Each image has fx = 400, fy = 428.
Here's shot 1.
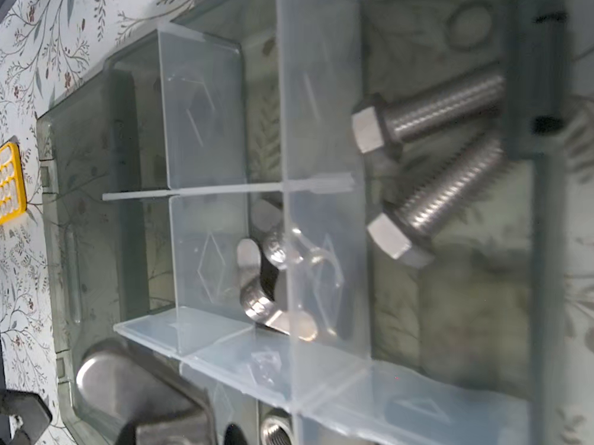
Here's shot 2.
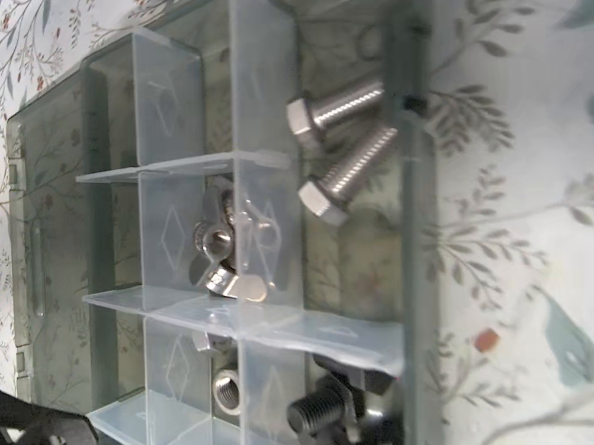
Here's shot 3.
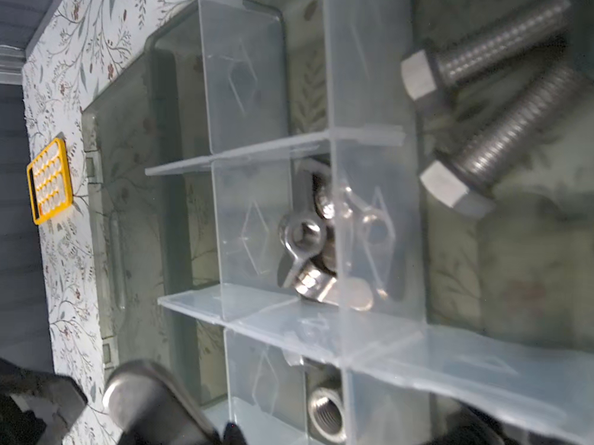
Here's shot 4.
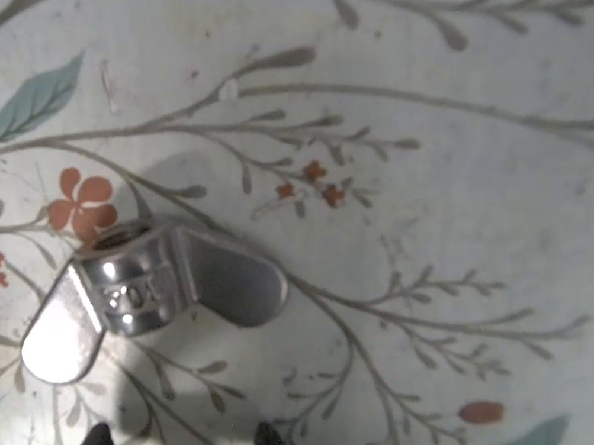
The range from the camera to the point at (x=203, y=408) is 9.2 cm.
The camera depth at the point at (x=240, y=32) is 7.3 cm.
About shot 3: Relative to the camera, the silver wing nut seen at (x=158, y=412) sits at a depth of 7.9 cm.
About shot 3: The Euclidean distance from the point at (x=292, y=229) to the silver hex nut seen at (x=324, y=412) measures 9.1 cm.
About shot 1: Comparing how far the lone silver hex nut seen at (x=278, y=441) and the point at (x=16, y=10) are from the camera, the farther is the point at (x=16, y=10).
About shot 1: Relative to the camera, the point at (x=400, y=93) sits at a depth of 17.4 cm.
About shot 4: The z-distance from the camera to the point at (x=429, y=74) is 8.0 cm.
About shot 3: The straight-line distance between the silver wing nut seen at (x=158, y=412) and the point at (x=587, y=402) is 10.8 cm.
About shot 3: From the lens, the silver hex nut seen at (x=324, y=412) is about 21.4 cm away.
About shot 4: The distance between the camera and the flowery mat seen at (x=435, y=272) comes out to 9.0 cm.
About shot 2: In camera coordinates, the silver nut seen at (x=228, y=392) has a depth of 23.3 cm.
